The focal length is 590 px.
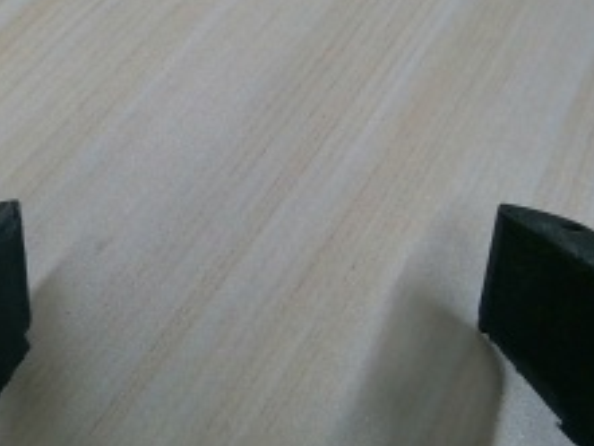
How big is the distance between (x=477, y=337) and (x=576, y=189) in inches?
1.61

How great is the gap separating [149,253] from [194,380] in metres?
0.03

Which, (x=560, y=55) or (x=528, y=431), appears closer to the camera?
(x=528, y=431)

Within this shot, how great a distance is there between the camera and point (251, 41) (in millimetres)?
134

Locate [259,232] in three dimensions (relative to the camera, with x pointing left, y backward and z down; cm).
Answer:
(0.8, -11.3, 0.2)

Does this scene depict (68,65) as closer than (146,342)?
No

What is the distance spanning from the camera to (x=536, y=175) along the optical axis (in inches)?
5.08

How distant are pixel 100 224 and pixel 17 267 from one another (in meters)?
0.03

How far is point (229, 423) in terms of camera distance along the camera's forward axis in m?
0.10

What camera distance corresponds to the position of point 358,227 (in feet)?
0.38

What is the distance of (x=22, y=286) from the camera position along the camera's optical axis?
0.08m

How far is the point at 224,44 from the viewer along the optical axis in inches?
5.19

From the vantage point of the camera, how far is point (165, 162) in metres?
0.12

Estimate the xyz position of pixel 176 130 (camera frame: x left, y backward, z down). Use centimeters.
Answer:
(2.6, -12.0, -1.9)

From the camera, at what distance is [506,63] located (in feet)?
0.47

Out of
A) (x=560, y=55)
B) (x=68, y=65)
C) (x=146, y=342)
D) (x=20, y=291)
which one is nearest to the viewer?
(x=20, y=291)

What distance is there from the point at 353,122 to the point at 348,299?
40 mm

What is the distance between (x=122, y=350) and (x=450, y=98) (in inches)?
3.49

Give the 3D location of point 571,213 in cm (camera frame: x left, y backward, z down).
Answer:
(-5.4, -12.6, -0.2)

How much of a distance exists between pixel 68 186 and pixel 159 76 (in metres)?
0.03

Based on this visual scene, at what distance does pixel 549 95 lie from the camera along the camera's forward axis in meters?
0.14

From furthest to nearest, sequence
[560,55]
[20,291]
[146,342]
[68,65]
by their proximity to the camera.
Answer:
[560,55] > [68,65] > [146,342] > [20,291]

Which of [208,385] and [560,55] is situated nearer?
[208,385]
